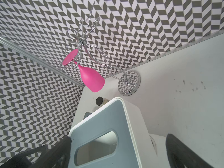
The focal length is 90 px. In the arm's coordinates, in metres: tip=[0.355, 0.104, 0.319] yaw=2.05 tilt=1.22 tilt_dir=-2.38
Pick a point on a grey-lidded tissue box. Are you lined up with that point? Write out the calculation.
Grey-lidded tissue box: at (109, 123)
Going straight down, the gripper lands at: (174, 157)
Error right in the image ≈ -0.051 m
Error up in the image ≈ 0.040 m
Image right, in the arm's axes = (cos(yaw), sin(yaw)) = (cos(2.05), sin(2.05)) = (-0.461, 0.887)
Image up, in the arm's axes = (-sin(yaw), cos(yaw)) = (-0.887, -0.461)
Move = error right * image right + error up * image up = -0.051 * (-0.461, 0.887) + 0.040 * (-0.887, -0.461) = (-0.012, -0.064) m
Target = tip + move = (0.355, 0.104) + (-0.012, -0.064) = (0.343, 0.040) m
Distance to move = sqrt((-0.012)^2 + (-0.064)^2) = 0.065 m
Lined up (within 0.02 m)? 0.065 >= 0.02, so no
